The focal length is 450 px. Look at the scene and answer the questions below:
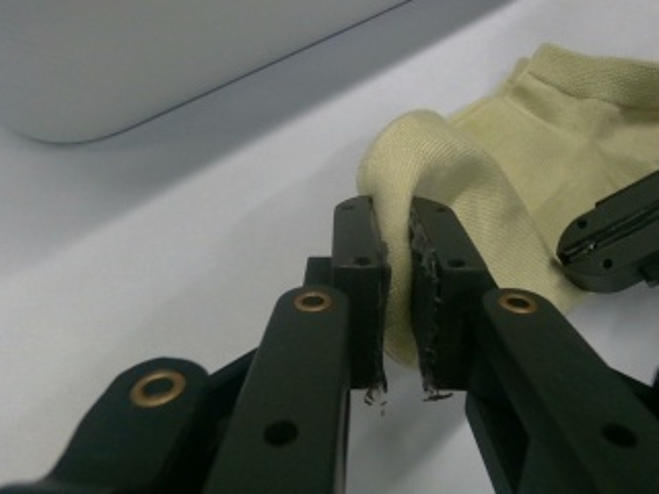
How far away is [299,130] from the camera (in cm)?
17.7

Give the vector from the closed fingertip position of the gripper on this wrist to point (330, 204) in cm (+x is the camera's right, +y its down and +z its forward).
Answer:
(-1.7, -1.7, 5.1)

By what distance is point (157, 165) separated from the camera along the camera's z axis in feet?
0.536

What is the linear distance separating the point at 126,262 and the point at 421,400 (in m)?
0.100

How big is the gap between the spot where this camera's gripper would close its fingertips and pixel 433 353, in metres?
0.035

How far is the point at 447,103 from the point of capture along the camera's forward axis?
0.192 m

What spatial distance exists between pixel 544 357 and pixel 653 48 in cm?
25.1

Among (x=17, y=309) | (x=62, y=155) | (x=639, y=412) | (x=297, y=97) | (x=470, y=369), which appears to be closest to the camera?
(x=639, y=412)

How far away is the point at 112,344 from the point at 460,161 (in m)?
0.110

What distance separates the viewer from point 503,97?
0.184 meters

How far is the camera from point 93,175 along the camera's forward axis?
159 mm

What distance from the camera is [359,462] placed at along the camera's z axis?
12.1 cm

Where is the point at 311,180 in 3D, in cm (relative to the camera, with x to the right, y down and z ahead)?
(-0.6, -2.5, 16.6)

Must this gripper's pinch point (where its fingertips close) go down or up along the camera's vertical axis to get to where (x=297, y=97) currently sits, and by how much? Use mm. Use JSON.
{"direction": "up", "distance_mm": 64}

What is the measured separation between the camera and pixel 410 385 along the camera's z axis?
0.431 ft

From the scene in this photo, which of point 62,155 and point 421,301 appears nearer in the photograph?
point 421,301

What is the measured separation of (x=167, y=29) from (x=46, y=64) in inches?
1.42

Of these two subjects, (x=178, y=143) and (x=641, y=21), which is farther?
(x=641, y=21)

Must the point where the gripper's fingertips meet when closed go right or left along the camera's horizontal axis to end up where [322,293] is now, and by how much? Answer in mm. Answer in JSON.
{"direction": "left", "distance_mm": 19}

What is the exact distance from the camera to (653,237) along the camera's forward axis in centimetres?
12.3

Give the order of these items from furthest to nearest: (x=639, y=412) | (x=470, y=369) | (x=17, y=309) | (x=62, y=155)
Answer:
(x=62, y=155)
(x=17, y=309)
(x=470, y=369)
(x=639, y=412)

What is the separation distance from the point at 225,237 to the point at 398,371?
0.233ft

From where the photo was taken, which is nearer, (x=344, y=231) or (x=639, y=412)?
(x=639, y=412)

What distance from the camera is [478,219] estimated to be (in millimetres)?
121

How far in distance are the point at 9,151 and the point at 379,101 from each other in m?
0.138

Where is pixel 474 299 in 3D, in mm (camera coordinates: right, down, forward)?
(26, 9, 77)

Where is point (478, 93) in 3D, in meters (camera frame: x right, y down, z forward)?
(0.067, -0.069, 0.197)
